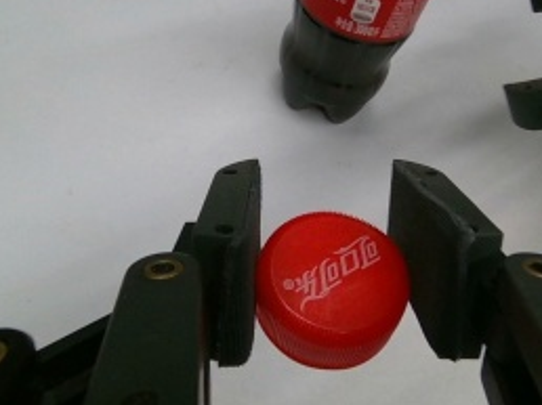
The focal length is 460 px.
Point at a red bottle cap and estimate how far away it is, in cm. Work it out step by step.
Location: (332, 290)
Edges: (332, 212), (332, 368)
Size in the image = 368 - 212 = 156 px
Real size ≈ 3.2 cm
Depth = focal length · real size / size in the image = 460 · 3.2 / 156 = 9.4 cm
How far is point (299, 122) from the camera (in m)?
0.261
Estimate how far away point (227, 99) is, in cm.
25.7
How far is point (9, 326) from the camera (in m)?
0.182
